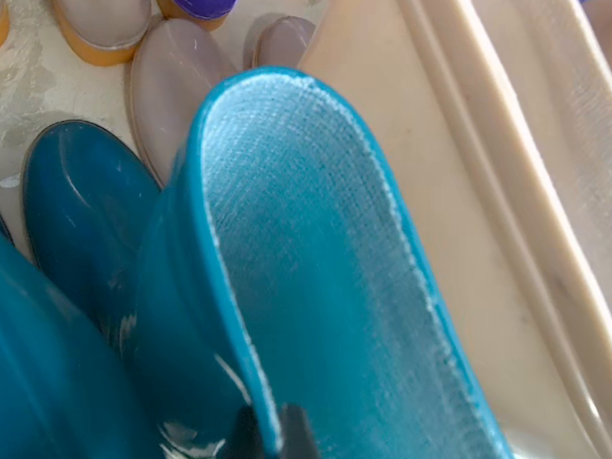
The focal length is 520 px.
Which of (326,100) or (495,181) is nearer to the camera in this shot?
(326,100)

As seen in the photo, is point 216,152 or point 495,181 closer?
point 216,152

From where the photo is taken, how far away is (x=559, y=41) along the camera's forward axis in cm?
15.7

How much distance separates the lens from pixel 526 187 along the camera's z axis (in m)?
0.128

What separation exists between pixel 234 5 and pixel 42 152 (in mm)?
169

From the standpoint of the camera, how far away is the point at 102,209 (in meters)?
0.304

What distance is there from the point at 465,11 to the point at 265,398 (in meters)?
0.098

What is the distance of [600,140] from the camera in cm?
15.7

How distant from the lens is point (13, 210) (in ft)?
1.058

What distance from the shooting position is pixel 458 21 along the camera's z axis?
12.8cm

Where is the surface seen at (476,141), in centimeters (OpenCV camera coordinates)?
(4.4, -2.2, 13.4)

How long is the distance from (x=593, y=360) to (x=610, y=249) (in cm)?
4.4

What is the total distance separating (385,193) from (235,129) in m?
0.033

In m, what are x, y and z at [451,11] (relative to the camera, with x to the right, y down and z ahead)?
(0.037, -0.053, 0.128)

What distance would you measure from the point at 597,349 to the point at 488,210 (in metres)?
0.038

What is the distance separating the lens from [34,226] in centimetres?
31.3

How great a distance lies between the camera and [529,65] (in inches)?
6.46

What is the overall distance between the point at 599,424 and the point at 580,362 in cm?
1.5

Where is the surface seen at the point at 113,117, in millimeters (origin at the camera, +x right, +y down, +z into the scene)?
(-137, -75, 353)

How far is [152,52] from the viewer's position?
341 millimetres

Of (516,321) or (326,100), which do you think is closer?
(326,100)
